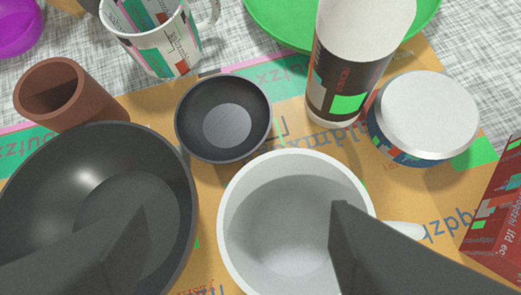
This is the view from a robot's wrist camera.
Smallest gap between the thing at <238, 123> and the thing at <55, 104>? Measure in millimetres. 56 mm.
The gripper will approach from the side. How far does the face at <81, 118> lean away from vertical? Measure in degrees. 2 deg.
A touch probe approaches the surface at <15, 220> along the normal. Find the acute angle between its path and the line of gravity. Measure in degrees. 72 deg.
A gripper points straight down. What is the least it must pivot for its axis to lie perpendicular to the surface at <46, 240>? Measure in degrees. 49 deg.
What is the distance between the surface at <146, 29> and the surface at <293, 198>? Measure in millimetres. 251 mm.
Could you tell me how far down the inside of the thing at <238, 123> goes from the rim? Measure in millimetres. 21 mm.
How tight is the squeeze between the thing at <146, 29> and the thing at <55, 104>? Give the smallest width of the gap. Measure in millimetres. 41 mm.
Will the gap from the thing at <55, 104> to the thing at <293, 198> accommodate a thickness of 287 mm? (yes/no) No.
